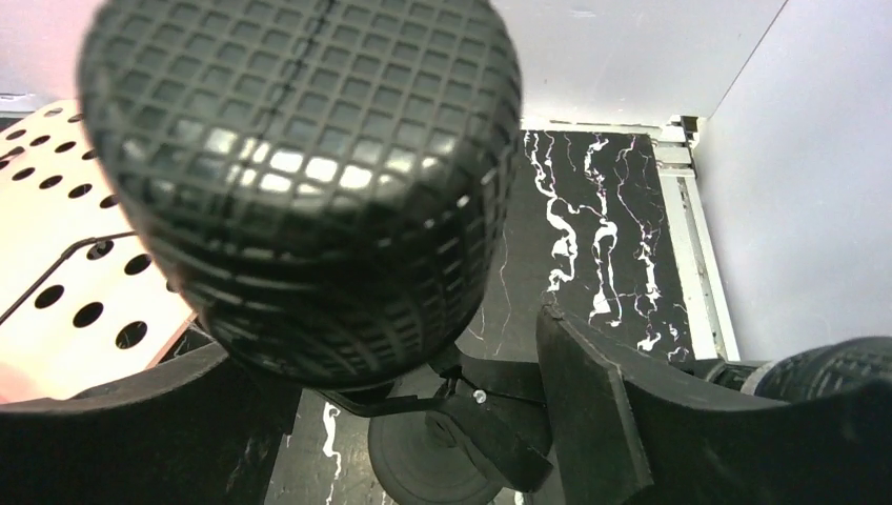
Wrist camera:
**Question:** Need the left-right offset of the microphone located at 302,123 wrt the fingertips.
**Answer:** left: 1.0 cm

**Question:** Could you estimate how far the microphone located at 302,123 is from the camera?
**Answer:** 5.4 cm

